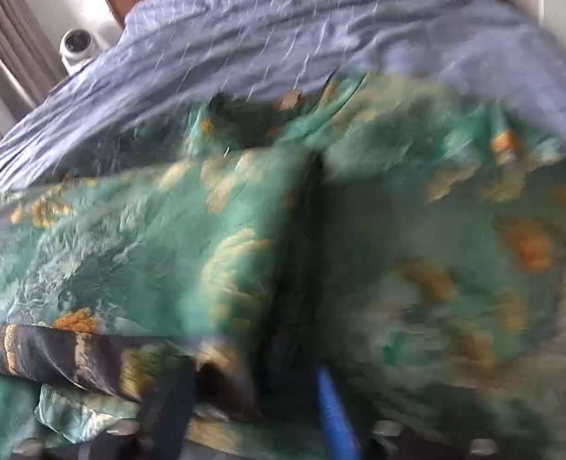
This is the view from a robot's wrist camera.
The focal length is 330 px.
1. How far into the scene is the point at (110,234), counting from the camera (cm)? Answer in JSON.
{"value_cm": 18.0}
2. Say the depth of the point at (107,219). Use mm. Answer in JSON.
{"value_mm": 192}
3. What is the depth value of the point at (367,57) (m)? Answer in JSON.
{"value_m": 0.400}
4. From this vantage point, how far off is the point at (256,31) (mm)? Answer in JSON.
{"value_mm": 633}
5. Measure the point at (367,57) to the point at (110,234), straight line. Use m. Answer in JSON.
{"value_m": 0.391}
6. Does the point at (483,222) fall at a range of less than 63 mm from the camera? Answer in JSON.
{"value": false}
